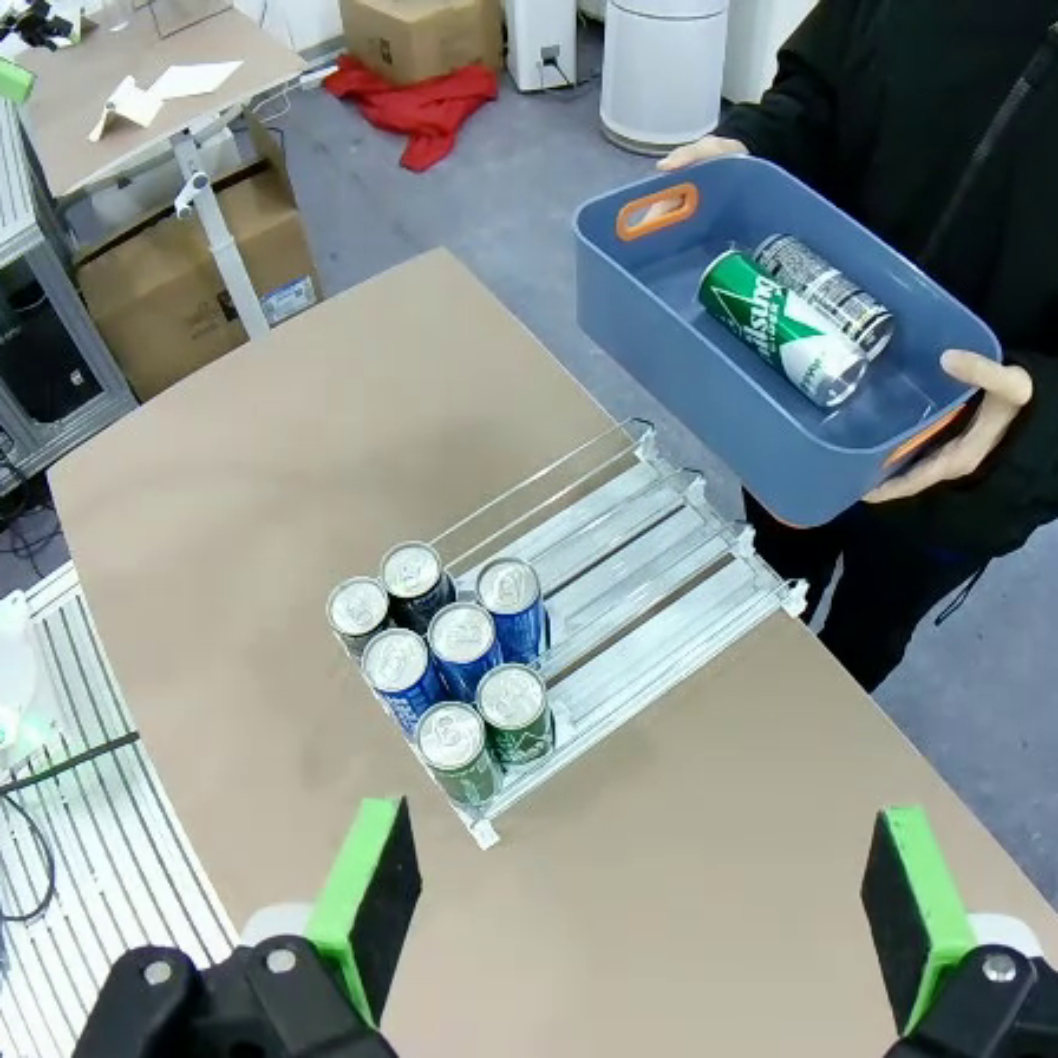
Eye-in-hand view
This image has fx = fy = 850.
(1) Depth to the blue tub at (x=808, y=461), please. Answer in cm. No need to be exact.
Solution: 51 centimetres.
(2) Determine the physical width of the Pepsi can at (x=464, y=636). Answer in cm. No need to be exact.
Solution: 5 centimetres.
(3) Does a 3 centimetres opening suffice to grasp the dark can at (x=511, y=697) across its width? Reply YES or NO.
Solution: NO.
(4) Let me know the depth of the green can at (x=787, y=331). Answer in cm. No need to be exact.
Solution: 57 centimetres.
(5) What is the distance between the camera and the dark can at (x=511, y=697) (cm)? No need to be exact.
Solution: 62 centimetres.
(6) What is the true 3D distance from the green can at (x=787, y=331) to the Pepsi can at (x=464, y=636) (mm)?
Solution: 328 millimetres.
